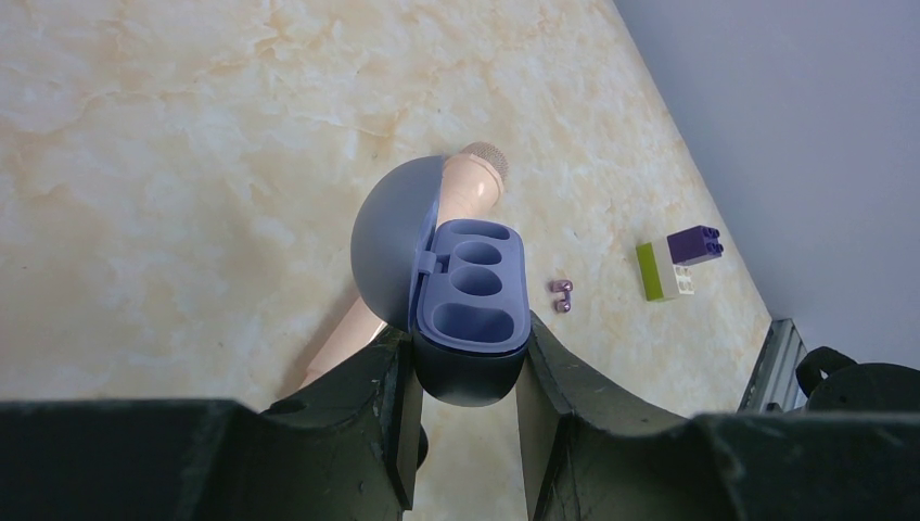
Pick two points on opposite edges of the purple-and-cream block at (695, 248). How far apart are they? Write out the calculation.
Actual size ≈ 3.6 cm
Opposite edges: (691, 228), (699, 262)
Size in pixels = √((699 − 691)² + (262 − 228)²) = 35 px
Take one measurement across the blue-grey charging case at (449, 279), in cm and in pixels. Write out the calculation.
Actual size ≈ 6.1 cm
Opposite edges: (380, 179), (517, 378)
Size in pixels = √((517 − 380)² + (378 − 179)²) = 242 px
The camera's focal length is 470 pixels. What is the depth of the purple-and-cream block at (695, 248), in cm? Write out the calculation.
Distance from the camera = focal length × actual size / size in pixels = 470 × 3.6 / 35 = 48.3 cm
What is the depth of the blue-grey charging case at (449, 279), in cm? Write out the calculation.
Distance from the camera = focal length × actual size / size in pixels = 470 × 6.1 / 242 = 11.8 cm
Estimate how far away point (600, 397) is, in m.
0.08
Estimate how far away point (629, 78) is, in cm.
66.2
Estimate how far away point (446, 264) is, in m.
0.13
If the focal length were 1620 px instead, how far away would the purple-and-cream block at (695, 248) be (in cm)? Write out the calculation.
Distance from the camera = focal length × actual size / size in pixels = 1620 × 3.6 / 35 = 166.6 cm
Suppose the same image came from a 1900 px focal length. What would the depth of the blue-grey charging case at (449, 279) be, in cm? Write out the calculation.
Distance from the camera = focal length × actual size / size in pixels = 1900 × 6.1 / 242 = 47.9 cm
